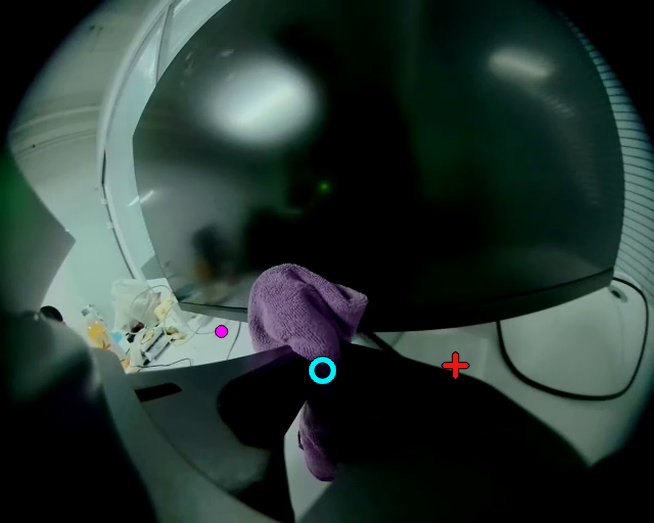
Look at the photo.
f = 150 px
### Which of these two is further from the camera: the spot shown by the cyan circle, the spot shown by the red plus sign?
the spot shown by the red plus sign

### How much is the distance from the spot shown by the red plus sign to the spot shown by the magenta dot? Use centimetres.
about 44.9cm

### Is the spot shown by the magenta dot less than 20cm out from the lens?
no

